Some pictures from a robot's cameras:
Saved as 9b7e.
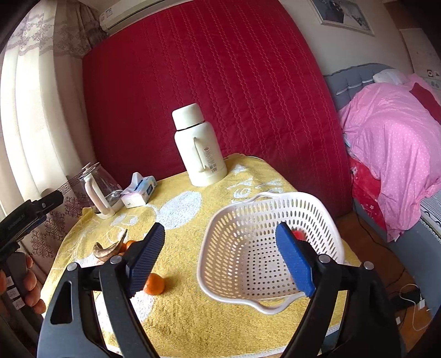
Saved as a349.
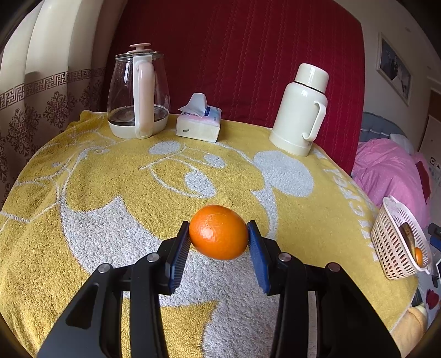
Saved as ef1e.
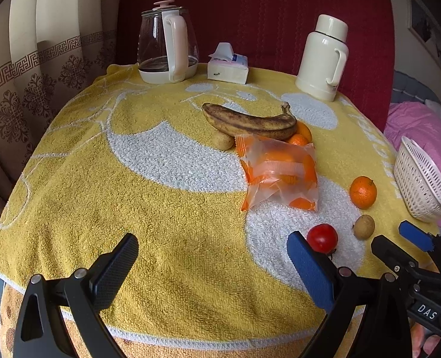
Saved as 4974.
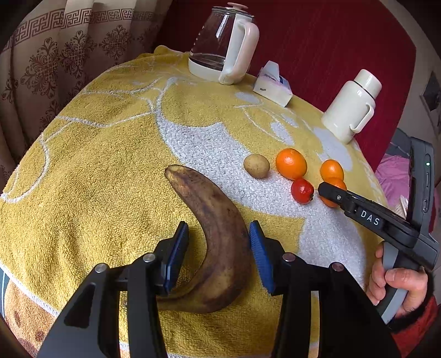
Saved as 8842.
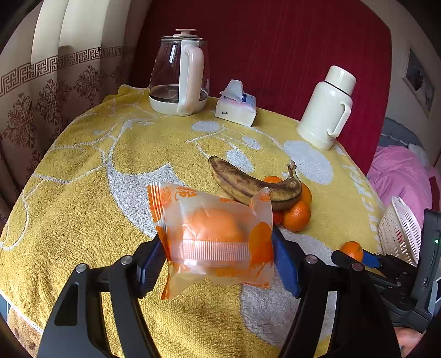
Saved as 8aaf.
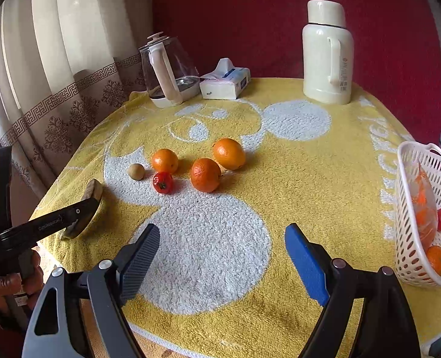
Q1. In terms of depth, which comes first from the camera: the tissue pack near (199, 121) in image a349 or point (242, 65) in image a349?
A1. tissue pack near (199, 121) in image a349

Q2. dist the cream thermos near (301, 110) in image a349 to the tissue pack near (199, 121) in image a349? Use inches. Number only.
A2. 9.6

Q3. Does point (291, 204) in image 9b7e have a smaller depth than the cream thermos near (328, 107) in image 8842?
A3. yep

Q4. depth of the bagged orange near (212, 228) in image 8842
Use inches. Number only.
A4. 3.5

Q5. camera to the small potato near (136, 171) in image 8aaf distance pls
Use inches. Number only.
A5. 10.1

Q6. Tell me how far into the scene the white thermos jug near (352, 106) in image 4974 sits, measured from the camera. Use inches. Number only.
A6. 12.9

